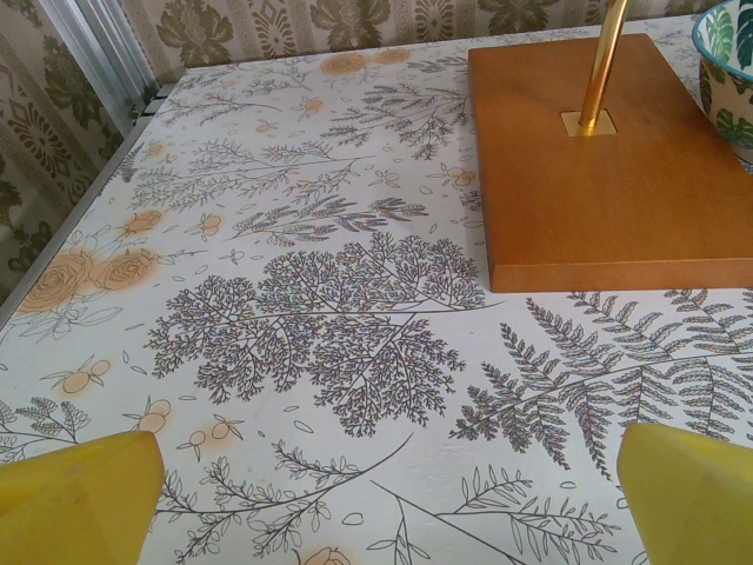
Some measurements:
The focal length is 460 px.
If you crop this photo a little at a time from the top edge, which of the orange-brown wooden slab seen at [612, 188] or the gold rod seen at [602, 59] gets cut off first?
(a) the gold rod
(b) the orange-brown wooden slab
a

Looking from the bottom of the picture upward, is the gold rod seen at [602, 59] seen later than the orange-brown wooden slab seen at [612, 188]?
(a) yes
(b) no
a

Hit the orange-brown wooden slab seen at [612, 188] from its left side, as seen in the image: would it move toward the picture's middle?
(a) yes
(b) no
b

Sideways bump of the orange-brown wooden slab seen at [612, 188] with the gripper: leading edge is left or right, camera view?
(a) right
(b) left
a

